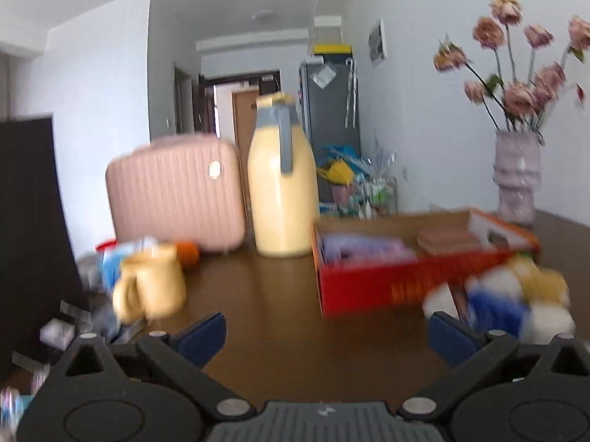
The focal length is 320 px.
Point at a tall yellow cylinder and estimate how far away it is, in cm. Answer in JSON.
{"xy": [281, 167], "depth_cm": 55.6}
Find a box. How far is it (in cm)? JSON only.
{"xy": [354, 286], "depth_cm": 37.8}
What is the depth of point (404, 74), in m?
1.845
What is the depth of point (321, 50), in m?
2.988
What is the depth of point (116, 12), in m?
1.966
